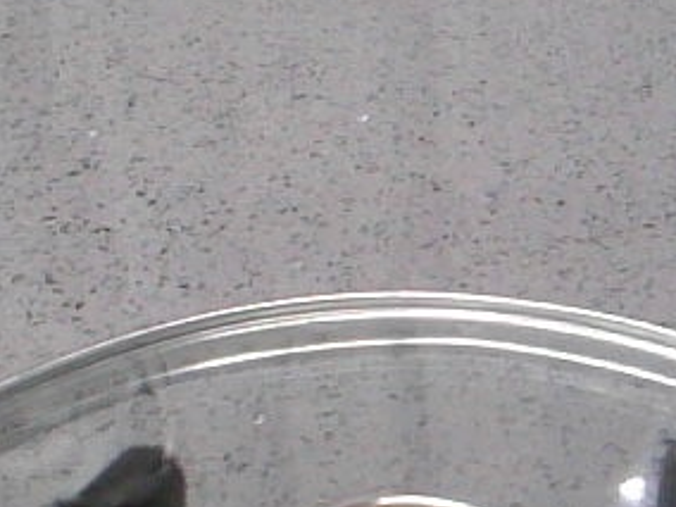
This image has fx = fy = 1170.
I want to know how far the spot at (424, 89) is from the camera.
34.1 cm

I want to know how far the spot at (501, 74) is from the camera.
34.6 cm

I want to know how far the spot at (367, 220) is from the camera.
28.7 cm

